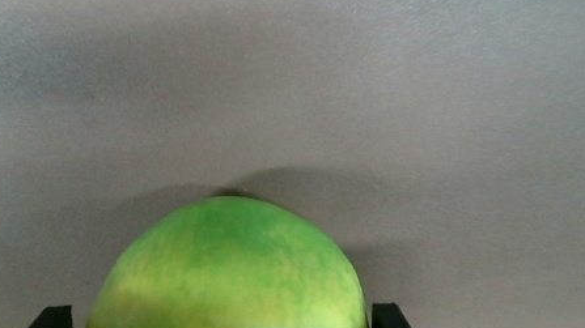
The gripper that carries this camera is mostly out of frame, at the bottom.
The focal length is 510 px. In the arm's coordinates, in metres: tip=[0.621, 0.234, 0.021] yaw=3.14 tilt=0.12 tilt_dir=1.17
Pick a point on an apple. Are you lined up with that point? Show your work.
Apple: pixel (227, 324)
Going straight down, the gripper lands at: (222, 314)
Offset right in the picture ≈ 0.005 m
Offset up in the picture ≈ 0.022 m
Picture right, in the arm's axes = (cos(yaw), sin(yaw)) = (cos(3.14), sin(3.14)) = (-1.000, 0.002)
Picture up, in the arm's axes = (-sin(yaw), cos(yaw)) = (-0.002, -1.000)
Move = offset right · picture right + offset up · picture up = 0.005 · (-1.000, 0.002) + 0.022 · (-0.002, -1.000) = (-0.005, -0.022) m
Goal = tip + move = (0.621, 0.234) + (-0.005, -0.022) = (0.616, 0.212) m
Length of the move = √((-0.005)² + (-0.022)²) = 0.023 m
Lined up (within 0.02 m)? 0.023 ≥ 0.02, so no
